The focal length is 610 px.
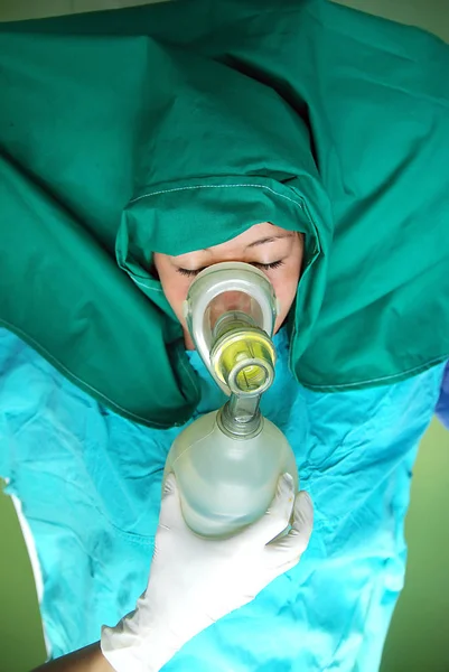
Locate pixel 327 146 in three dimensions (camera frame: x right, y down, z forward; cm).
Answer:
(16, -29, 93)

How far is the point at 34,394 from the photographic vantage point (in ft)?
3.48

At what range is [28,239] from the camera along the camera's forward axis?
102cm

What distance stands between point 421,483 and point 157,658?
89 centimetres

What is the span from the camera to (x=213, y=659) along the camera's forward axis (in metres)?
1.10

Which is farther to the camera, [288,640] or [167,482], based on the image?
[288,640]

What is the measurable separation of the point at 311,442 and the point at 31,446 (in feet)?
1.65

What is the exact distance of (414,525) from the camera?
1.56 meters

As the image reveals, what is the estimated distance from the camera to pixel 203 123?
0.77 meters

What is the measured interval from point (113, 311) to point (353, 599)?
71cm

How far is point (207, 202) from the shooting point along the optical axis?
2.54 ft

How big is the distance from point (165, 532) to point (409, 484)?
0.61 meters

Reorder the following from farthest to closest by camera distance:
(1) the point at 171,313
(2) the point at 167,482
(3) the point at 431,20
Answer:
(3) the point at 431,20, (1) the point at 171,313, (2) the point at 167,482

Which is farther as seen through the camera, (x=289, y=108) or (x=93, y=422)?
(x=93, y=422)

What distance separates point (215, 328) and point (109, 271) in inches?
12.4

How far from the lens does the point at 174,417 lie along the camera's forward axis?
3.51 feet

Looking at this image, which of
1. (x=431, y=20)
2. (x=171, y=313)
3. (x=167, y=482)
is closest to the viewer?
(x=167, y=482)

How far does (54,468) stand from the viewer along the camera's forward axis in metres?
1.08

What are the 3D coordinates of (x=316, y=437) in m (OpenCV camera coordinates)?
(0.17, 0.19, 1.12)

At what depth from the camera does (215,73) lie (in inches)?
33.8

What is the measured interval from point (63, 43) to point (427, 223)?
0.64 meters

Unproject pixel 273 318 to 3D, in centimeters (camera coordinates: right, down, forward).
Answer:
(7, -2, 83)
